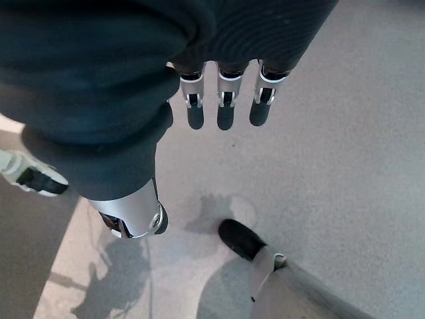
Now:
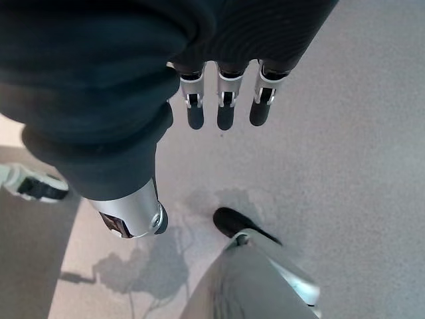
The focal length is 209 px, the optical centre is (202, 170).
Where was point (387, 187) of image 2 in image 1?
[391, 214]
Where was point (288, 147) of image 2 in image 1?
[298, 164]
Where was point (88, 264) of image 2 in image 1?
[81, 267]
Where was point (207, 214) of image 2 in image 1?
[212, 224]
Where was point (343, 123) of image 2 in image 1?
[353, 147]
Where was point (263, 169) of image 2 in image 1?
[272, 184]
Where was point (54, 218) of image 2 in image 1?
[49, 213]
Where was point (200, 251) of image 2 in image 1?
[202, 262]
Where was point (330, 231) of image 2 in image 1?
[334, 253]
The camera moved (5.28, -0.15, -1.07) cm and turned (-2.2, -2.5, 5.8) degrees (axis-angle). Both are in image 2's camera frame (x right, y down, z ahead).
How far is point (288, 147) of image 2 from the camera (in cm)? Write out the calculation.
Same point in image 1: (298, 164)
Lens distortion: small
Without the rotation = (298, 164) rotated by (2.2, 2.5, -5.8) degrees = (308, 145)
Disparity in x = 308 - 288 = 20 px
Pixels from centre = 308 - 202 = 106 px
Depth = (focal length * move right - pixels from centre * move ahead) / disparity = (209 * 5.28 - 106 * (-1.07)) / 20 = (1103.52 - (-113.42)) / 20 = 1216.94 / 20 = 60.8 cm
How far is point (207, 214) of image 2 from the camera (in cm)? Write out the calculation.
Same point in image 1: (212, 224)
Lens distortion: small
Without the rotation = (212, 224) rotated by (2.2, 2.5, -5.8) degrees = (226, 214)
Disparity in x = 226 - 207 = 19 px
Pixels from centre = 226 - 202 = 24 px
Depth = (focal length * move right - pixels from centre * move ahead) / disparity = (209 * 5.28 - 24 * (-1.07)) / 19 = (1103.52 - (-25.68)) / 19 = 1129.2 / 19 = 59.4 cm
